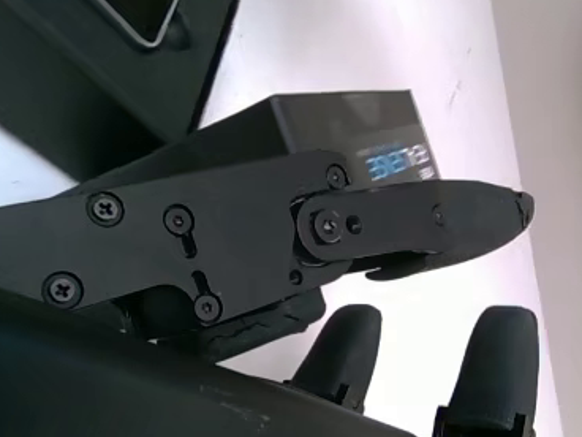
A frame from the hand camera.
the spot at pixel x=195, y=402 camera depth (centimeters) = 6.4
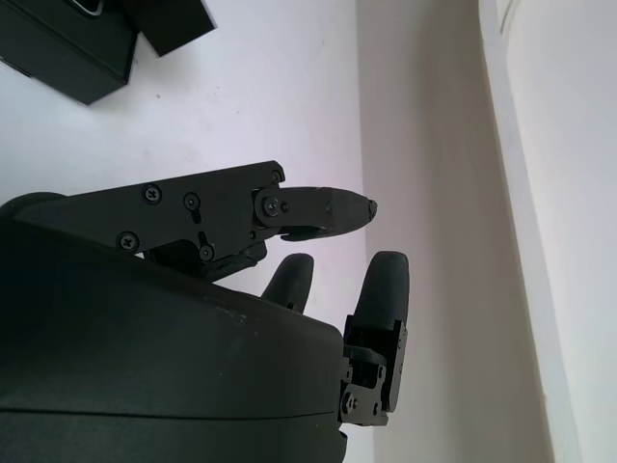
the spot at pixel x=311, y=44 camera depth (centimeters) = 49.5
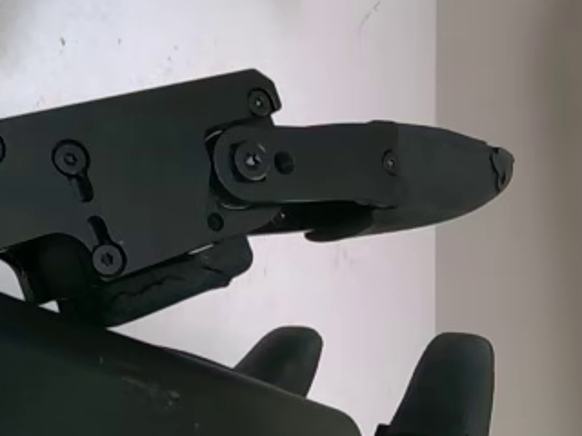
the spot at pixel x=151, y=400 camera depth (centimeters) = 6.8
